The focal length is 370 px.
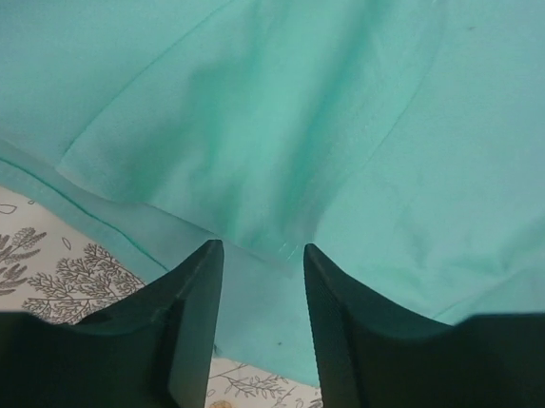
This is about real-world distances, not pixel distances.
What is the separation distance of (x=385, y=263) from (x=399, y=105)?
0.330ft

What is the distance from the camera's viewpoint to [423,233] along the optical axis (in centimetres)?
24.0

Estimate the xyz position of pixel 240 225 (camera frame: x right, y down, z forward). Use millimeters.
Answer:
(-17, 11, 195)

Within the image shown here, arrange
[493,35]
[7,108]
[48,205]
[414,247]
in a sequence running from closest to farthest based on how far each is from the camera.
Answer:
1. [7,108]
2. [48,205]
3. [493,35]
4. [414,247]

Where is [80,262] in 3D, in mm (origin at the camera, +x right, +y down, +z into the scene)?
(-101, 31, 192)

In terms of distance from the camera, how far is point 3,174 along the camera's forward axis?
6.56 inches

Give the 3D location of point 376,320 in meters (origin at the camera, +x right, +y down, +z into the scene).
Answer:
(0.020, 0.023, 0.073)

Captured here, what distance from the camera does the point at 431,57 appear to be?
0.20 m

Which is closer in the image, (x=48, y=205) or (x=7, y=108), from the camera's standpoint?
(x=7, y=108)

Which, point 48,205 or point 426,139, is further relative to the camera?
point 426,139

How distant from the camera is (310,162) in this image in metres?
0.20

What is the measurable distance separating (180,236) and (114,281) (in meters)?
0.04

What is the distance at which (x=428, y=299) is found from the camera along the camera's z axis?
0.867 feet

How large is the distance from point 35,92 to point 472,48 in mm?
215

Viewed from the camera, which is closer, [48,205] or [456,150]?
[48,205]

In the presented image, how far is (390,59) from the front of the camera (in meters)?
0.19

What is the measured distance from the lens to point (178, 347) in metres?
0.08

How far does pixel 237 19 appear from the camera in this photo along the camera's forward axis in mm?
165

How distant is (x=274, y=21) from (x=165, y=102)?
62 mm

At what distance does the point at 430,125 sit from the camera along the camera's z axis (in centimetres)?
21.0

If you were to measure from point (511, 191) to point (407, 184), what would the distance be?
7.9 centimetres

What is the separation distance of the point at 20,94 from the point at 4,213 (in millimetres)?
58

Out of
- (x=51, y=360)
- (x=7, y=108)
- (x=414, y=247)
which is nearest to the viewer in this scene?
(x=51, y=360)
